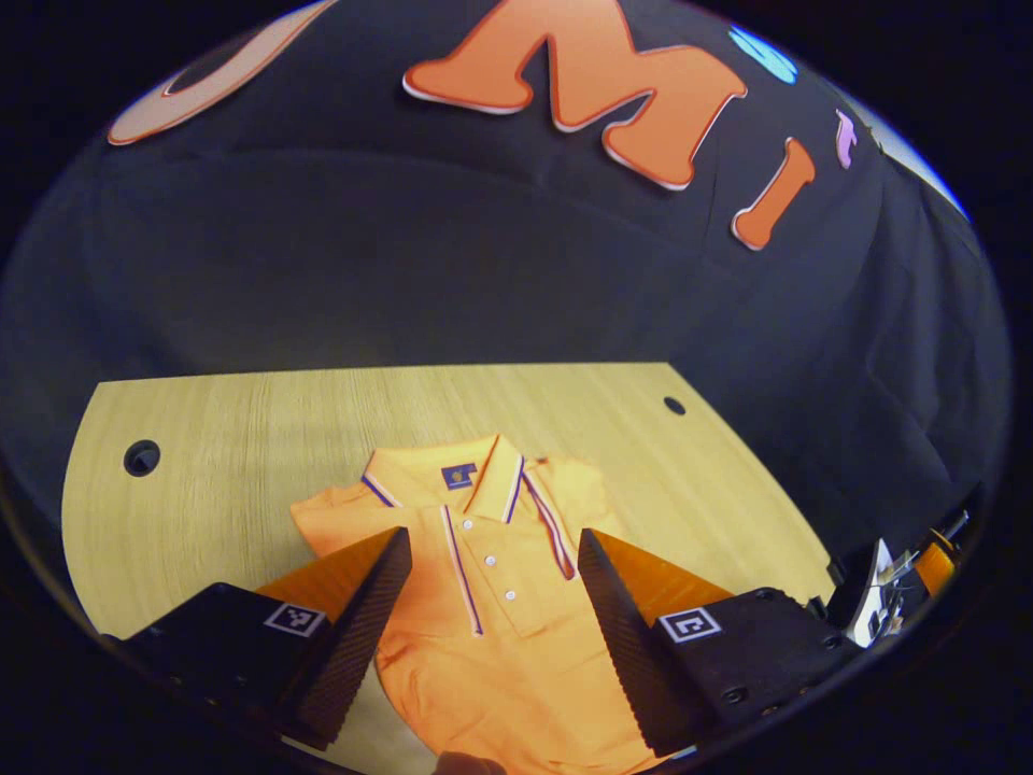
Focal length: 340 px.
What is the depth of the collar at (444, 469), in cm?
34.7
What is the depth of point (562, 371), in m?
0.560
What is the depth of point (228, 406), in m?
0.316
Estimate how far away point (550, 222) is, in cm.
34.3
